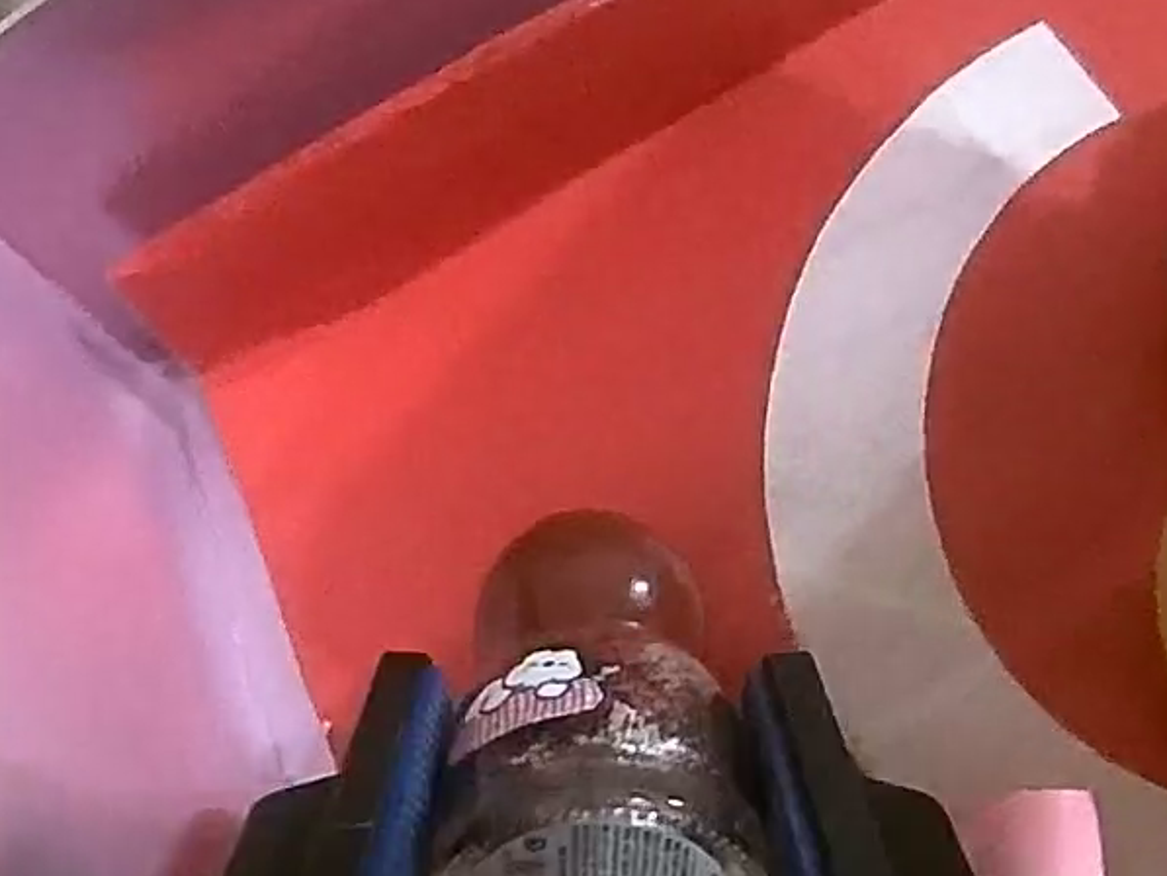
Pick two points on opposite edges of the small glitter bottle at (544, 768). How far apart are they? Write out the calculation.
True size ≈ 2.6 cm
Edges: (438, 794), (731, 724)
Size in pixels = sqrt((731 - 438)^2 + (794 - 724)^2) = 301 px
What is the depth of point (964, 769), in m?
0.13
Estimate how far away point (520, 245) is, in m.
0.17
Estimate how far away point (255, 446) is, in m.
0.17
